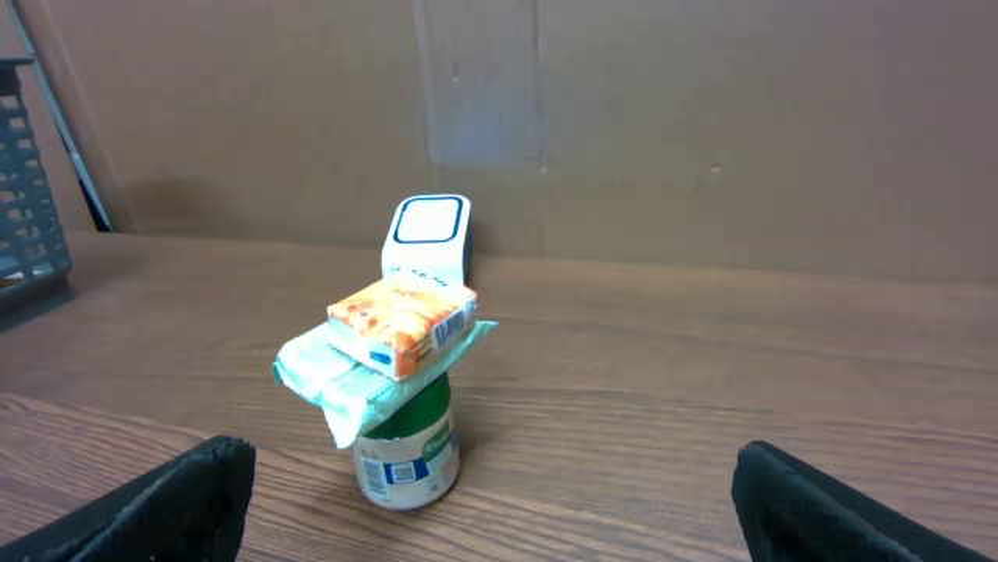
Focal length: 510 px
Robot, how far forward along the gripper's pointing direction is the green lid from your fingertips, in cm? Format: JSON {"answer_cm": 16.0}
How far must you still advance to be level with the can, in cm? Format: JSON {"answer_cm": 15.1}
Do we move right or left to line up with the green lid? Format: JSON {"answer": "left"}
